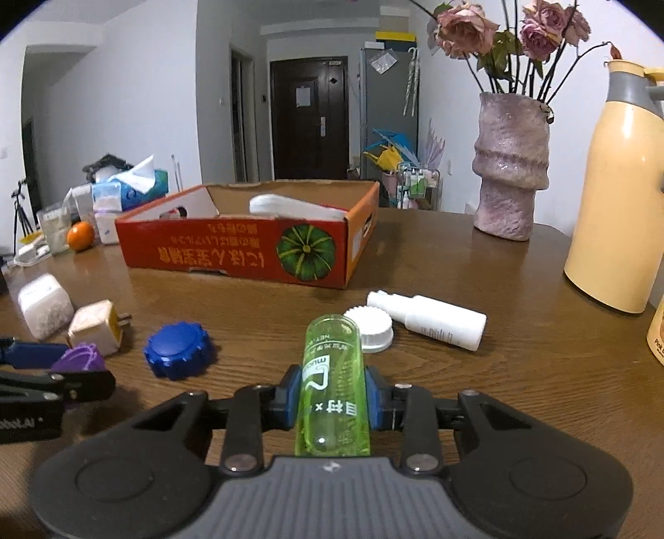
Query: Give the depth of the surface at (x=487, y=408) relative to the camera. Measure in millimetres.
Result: 79 mm
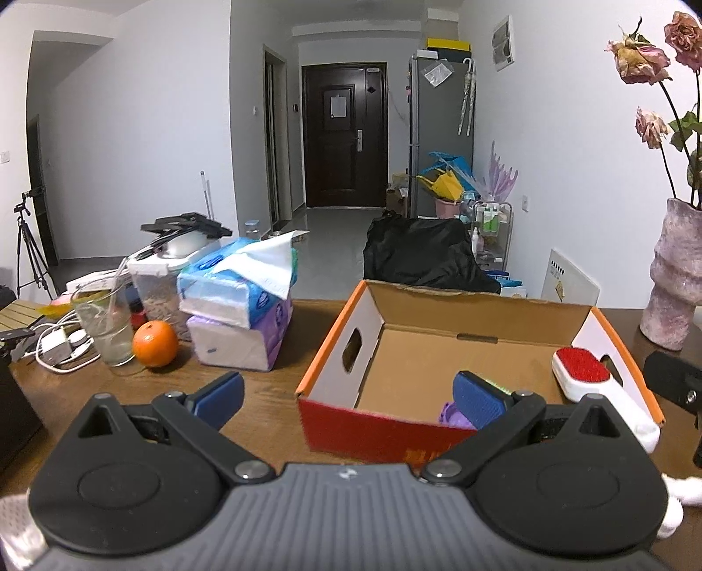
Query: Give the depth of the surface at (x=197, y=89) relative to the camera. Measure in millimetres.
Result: 2058 mm
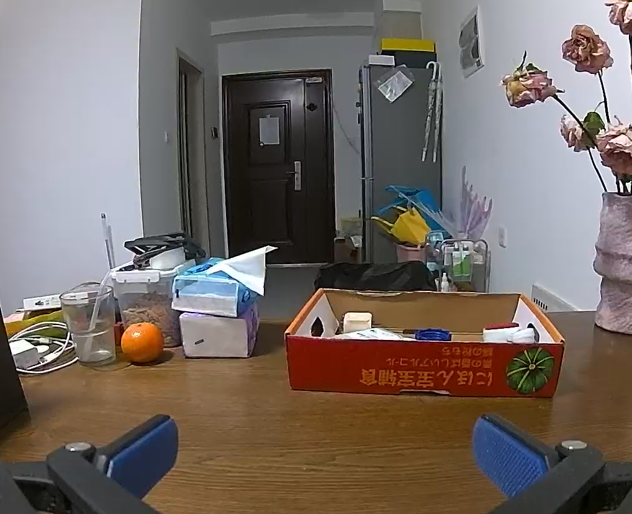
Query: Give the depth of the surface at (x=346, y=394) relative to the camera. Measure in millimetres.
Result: 527 mm
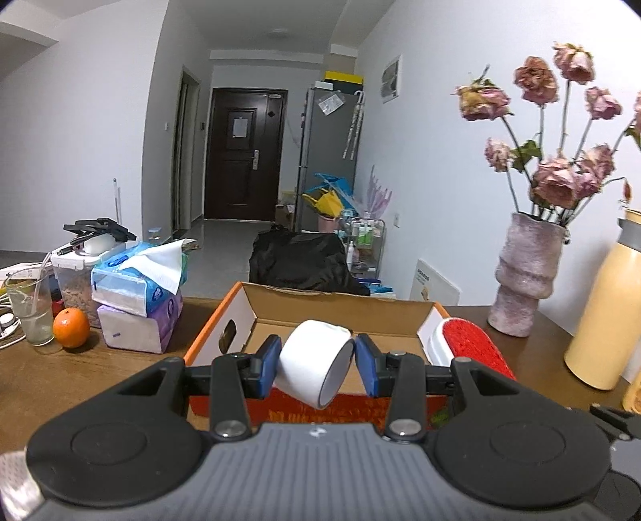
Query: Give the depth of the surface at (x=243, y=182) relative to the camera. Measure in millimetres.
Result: 4416 mm
